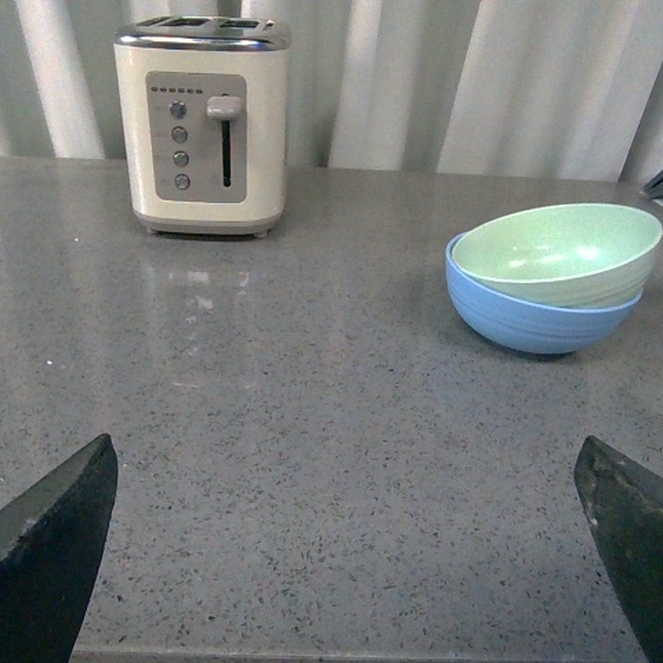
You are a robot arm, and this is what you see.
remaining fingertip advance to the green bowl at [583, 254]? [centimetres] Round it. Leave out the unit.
33
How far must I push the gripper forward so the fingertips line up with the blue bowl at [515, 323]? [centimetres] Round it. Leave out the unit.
24
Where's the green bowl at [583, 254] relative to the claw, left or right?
right
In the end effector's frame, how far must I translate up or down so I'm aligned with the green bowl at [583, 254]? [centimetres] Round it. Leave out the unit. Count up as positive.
-9
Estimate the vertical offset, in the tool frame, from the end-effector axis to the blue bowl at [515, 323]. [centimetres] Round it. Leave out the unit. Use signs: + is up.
-10
